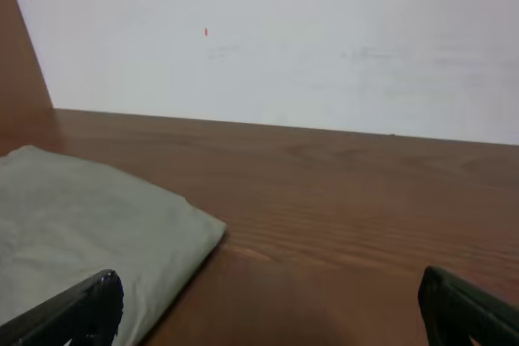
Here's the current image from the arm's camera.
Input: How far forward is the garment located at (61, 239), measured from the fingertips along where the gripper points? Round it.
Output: 5 inches
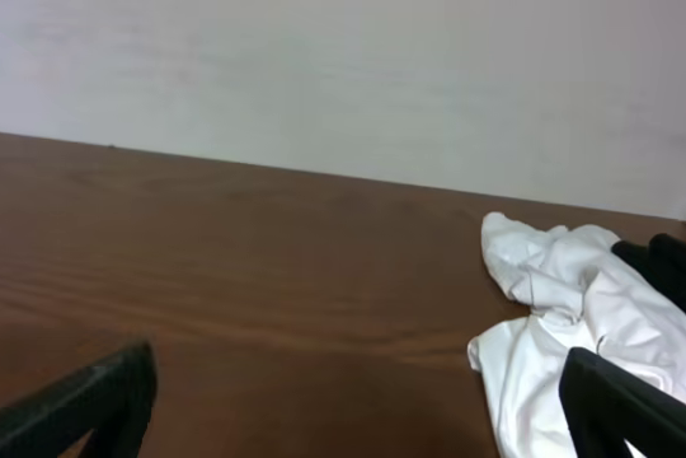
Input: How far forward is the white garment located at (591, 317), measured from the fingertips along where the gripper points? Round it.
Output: 8 inches
